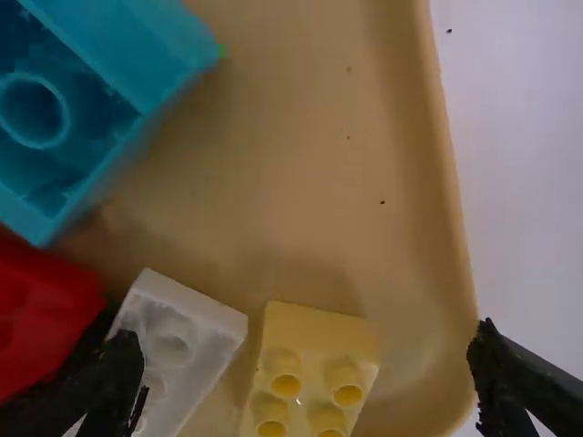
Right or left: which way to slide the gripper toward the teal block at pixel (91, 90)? Left
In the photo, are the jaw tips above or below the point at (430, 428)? Above
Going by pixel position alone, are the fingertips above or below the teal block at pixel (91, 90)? Below
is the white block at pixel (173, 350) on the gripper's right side No
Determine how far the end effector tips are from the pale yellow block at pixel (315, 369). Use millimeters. ~7 mm
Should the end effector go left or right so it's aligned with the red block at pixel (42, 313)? Left
